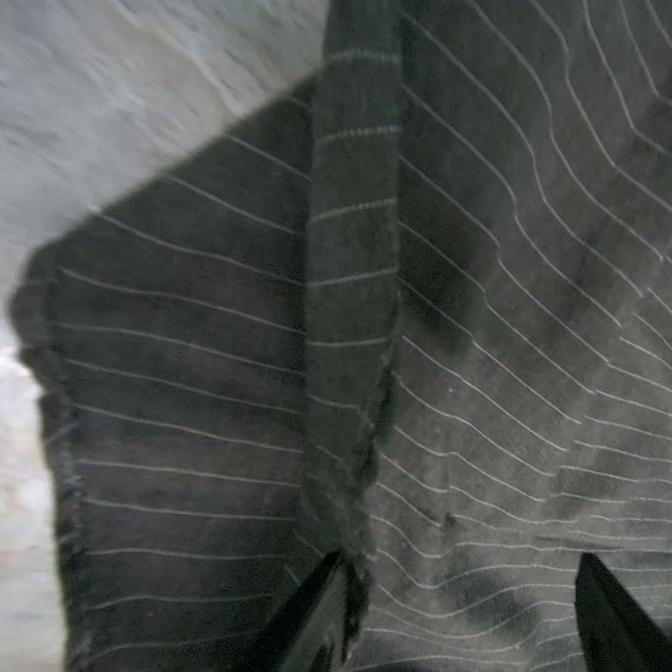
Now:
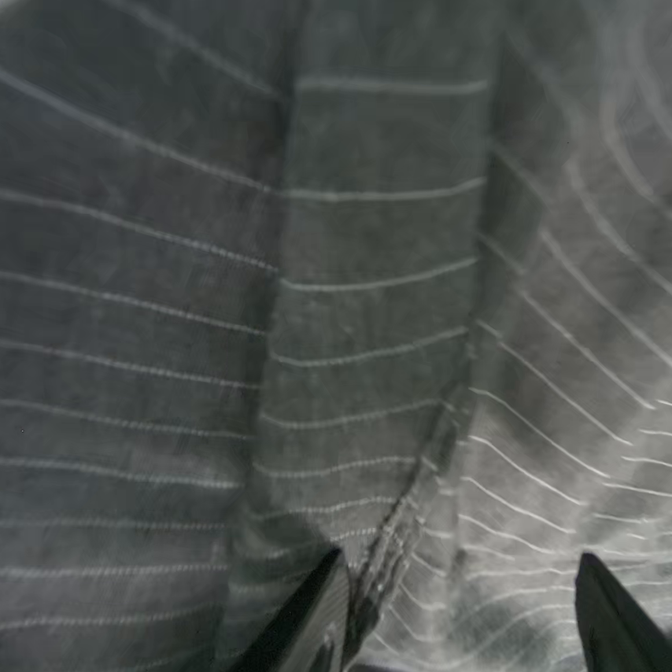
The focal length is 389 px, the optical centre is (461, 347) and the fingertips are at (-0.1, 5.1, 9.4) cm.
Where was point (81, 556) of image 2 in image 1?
[177, 499]
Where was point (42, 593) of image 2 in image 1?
[149, 526]
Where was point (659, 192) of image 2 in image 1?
[581, 235]
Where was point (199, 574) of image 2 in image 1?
[254, 524]
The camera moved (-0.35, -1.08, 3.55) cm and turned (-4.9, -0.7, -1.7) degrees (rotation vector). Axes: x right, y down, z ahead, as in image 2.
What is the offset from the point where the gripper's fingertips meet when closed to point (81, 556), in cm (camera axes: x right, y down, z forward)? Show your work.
Match in image 1: (177, 499)
Lens distortion: small
Without the rotation = (177, 499) rotated by (4.9, 0.7, 1.7) degrees = (188, 453)
Disparity in x = 188 - 81 = 107 px
Pixels from centre = 188 - 461 = -273 px
Depth = (focal length · move right - pixels from centre · move ahead) / disparity = (389 · (-0.35) - (-273) · 3.55) / 107 = (-136.15 - (-969.15)) / 107 = 833 / 107 = 7.8 cm
Right of the camera ≈ -7.6 cm
Down from the camera ≈ 3.9 cm
Offset = (right, down, depth) - fingertips = (-7.6, 3.9, 7.8) - (-0.1, 5.1, 9.4) = (-7.5, -1.2, -1.6) cm
Between the fingers? no
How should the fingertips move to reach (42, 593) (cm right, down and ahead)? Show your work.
Match in image 1: (149, 526)
Lens distortion: small
Without the rotation = (149, 526) rotated by (4.9, 0.7, 1.7) degrees = (162, 477)
Disparity in x = 162 - 42 = 120 px
Pixels from centre = 162 - 461 = -299 px
Depth = (focal length · move right - pixels from centre · move ahead) / disparity = (389 · (-0.35) - (-299) · 3.55) / 120 = (-136.15 - (-1061.45)) / 120 = 925.3 / 120 = 7.7 cm
Right of the camera ≈ -8.3 cm
Down from the camera ≈ 4.6 cm
Offset = (right, down, depth) - fingertips = (-8.3, 4.6, 7.7) - (-0.1, 5.1, 9.4) = (-8.2, -0.5, -1.7) cm
Between the fingers? no
